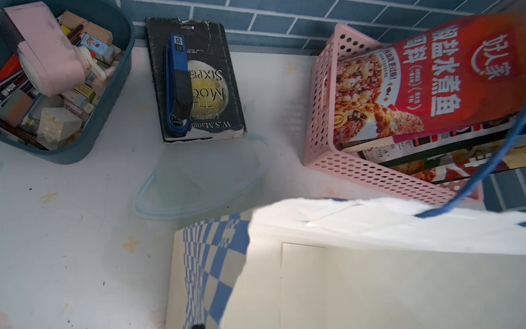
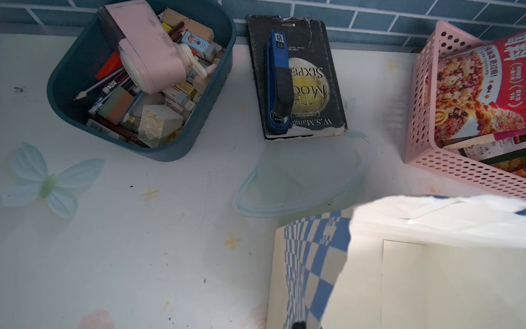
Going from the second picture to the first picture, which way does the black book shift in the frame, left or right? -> Left
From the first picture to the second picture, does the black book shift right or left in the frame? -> Right
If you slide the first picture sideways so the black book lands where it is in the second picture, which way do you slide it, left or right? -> Right
